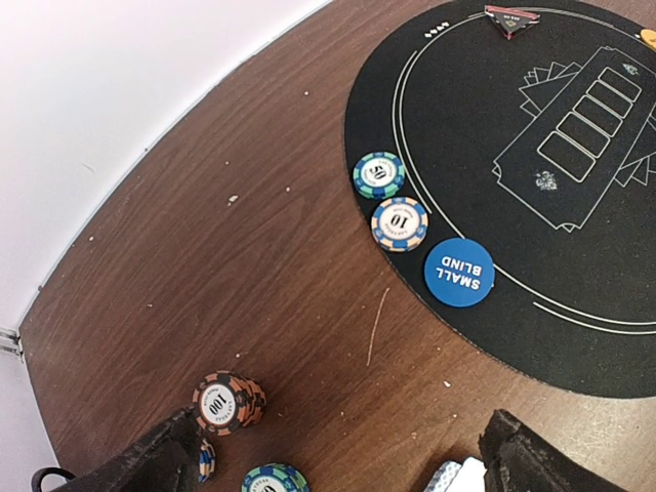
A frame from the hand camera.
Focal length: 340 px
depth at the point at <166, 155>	0.36 metres.
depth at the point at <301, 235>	0.27 metres.
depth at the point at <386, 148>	0.28 metres.
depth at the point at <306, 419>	0.22 metres.
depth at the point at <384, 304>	0.23 metres.
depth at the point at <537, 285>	0.21 metres.
